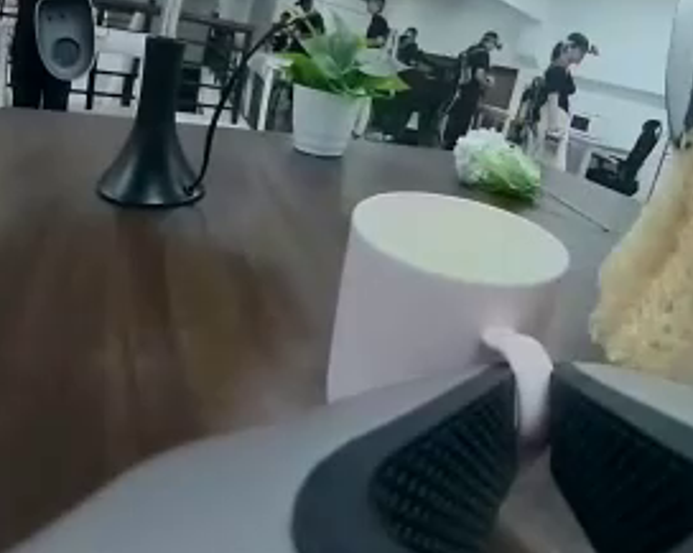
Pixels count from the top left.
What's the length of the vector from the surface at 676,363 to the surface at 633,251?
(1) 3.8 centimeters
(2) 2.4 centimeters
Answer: (1)
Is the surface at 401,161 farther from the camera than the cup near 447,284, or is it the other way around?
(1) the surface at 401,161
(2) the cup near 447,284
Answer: (1)
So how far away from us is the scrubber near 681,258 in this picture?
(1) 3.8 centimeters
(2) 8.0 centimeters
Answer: (2)
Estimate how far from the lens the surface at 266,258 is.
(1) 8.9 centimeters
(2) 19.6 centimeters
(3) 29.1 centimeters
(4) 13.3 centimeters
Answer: (3)
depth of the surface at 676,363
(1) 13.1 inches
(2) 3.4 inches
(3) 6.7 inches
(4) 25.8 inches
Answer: (2)
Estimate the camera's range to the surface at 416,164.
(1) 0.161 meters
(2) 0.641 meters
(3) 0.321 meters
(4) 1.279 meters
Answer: (2)
